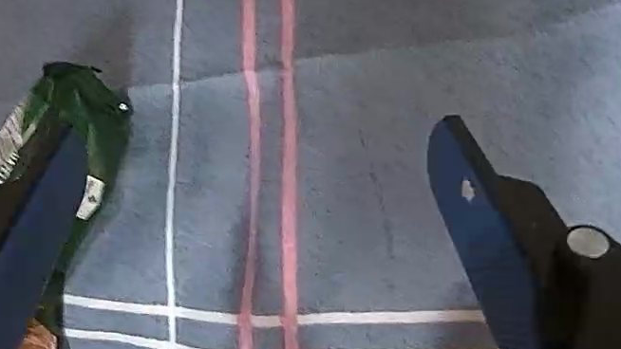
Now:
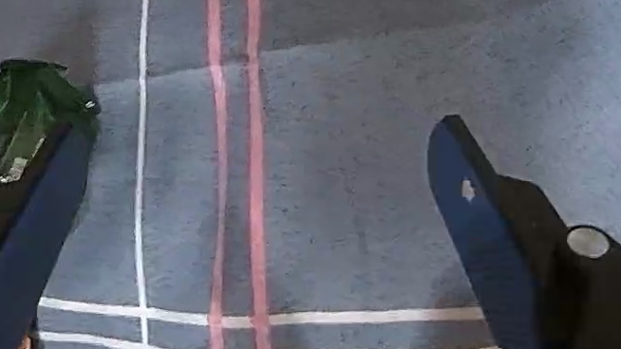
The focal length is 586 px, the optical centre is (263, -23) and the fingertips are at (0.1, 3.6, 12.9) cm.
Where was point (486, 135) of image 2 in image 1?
[506, 146]
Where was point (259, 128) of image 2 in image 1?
[293, 135]
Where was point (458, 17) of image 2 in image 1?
[485, 32]
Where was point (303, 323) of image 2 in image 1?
[330, 323]
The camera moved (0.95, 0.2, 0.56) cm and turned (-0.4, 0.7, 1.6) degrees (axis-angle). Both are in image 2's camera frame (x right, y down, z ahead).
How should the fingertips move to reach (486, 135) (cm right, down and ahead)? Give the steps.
Match in image 1: (506, 146)
Lens distortion: too large to triangulate
Depth by eye ≈ 15.7 cm
Right of the camera ≈ 6.5 cm
Down from the camera ≈ 4.6 cm
Offset = (right, down, depth) - fingertips = (6.5, 4.6, 15.7) - (0.1, 3.6, 12.9) = (6.4, 1.0, 2.8) cm
Would the fingertips close on that exact spot? no
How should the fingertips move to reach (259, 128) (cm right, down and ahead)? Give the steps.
Match in image 1: (293, 135)
Lens distortion: small
Corrected for the turn = (293, 135) rotated by (0.4, -0.7, -1.6) degrees = (290, 130)
Shift in x = 290 - 259 = 31 px
Pixels from centre = 290 - 263 = 27 px
Depth = (focal length · move right - pixels from centre · move ahead) / shift = (586 · 0.95 - 27 · 0.56) / 31 = (556.7 - 15.12) / 31 = 541.58 / 31 = 17.5 cm
Right of the camera = (x - centre x) · depth / focal length = (259 - 263) · 17.5 / 586 = -0.1 cm
Down from the camera = (y - centre y) · depth / focal length = (128 - (-23)) · 17.5 / 586 = 4.5 cm
Offset = (right, down, depth) - fingertips = (-0.1, 4.5, 17.5) - (0.1, 3.6, 12.9) = (-0.2, 0.9, 4.6) cm
Would the fingertips close on that exact spot? no
